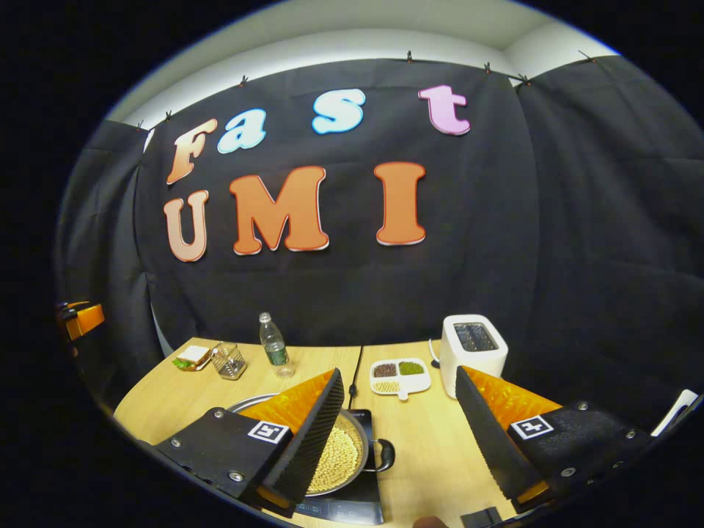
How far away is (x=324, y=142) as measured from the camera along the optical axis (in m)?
0.754

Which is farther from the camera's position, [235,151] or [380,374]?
[235,151]

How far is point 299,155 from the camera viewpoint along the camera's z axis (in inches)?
30.11

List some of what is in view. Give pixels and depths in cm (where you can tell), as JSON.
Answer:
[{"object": "water bottle", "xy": [273, 345]}, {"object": "black cable", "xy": [353, 390]}, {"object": "sandwich plate", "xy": [192, 358]}, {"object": "steel pot", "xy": [360, 438]}, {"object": "wire holder", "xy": [227, 361]}, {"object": "white toaster", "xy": [473, 345], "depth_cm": 44.9}]

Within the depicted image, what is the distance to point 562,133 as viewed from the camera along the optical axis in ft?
1.724

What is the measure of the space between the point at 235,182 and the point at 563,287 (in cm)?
136.4

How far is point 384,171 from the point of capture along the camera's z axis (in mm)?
781

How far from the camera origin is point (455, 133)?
0.736 metres

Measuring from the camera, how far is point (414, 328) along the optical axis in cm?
89.2

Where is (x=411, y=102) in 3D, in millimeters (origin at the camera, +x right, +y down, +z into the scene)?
(191, -729, 704)

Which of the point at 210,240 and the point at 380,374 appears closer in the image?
the point at 380,374

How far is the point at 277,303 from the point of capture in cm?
90.8

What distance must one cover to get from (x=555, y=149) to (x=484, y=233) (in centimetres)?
58.4

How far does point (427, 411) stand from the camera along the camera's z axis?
1.442 feet

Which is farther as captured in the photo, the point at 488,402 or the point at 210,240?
the point at 210,240

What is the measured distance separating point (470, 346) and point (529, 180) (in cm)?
84.0

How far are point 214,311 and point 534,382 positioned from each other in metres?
1.530

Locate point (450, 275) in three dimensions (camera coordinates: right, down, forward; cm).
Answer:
(37.1, 4.9, 84.0)
